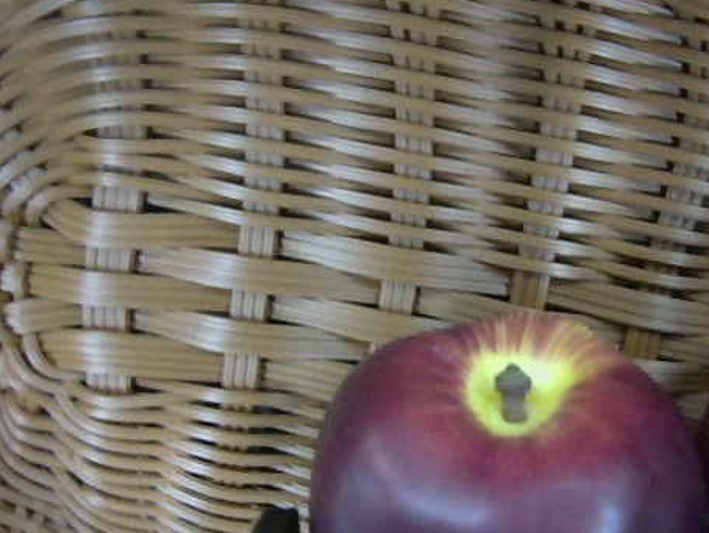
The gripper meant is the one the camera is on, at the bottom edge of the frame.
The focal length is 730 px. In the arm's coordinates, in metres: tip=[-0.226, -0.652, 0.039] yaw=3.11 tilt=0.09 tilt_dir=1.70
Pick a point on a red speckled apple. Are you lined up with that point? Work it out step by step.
Red speckled apple: pixel (508, 486)
Where the gripper would land: (495, 463)
Gap right in the picture ≈ -0.002 m
Gap up in the picture ≈ 0.027 m (as if seen from straight overhead; perspective puts the point's pixel below the landing spot)
Picture right, in the arm's axes = (cos(yaw), sin(yaw)) = (cos(3.11), sin(3.11)) = (-1.000, 0.032)
Picture up, in the arm's axes = (-sin(yaw), cos(yaw)) = (-0.032, -1.000)
Move = gap right × picture right + gap up × picture up = -0.002 × (-1.000, 0.032) + 0.027 × (-0.032, -1.000) = (0.001, -0.027) m
Target = tip + move = (-0.226, -0.652) + (0.001, -0.027) = (-0.225, -0.679) m
Length of the move = √(0.001² + (-0.027)²) = 0.027 m
Lined up (within 0.02 m)? 0.027 ≥ 0.02, so no
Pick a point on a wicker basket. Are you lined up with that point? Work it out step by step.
Wicker basket: pixel (272, 132)
Where the gripper would land: (495, 463)
Gap right in the picture ≈ -0.051 m
Gap up in the picture ≈ 0.085 m
Picture right, in the arm's axes = (cos(yaw), sin(yaw)) = (cos(3.11), sin(3.11)) = (-1.000, 0.032)
Picture up, in the arm's axes = (-sin(yaw), cos(yaw)) = (-0.032, -1.000)
Move = gap right × picture right + gap up × picture up = -0.051 × (-1.000, 0.032) + 0.085 × (-0.032, -1.000) = (0.048, -0.087) m
Target = tip + move = (-0.226, -0.652) + (0.048, -0.087) = (-0.178, -0.739) m
Length of the move = √(0.048² + (-0.087)²) = 0.099 m
Lined up (within 0.02 m)? 0.099 ≥ 0.02, so no
